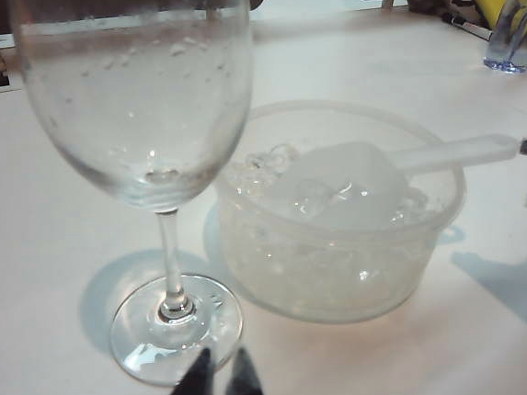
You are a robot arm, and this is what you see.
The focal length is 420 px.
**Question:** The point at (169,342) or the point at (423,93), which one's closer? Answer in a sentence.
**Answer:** The point at (169,342) is closer to the camera.

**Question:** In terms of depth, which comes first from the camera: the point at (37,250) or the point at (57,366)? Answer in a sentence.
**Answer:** The point at (57,366) is closest.

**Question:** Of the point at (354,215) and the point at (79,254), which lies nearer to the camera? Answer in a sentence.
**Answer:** It's the point at (354,215).

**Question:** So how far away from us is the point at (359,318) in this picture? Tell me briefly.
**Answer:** 24.9 cm.

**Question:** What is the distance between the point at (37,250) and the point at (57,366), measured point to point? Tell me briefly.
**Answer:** Close to 9.5 cm.

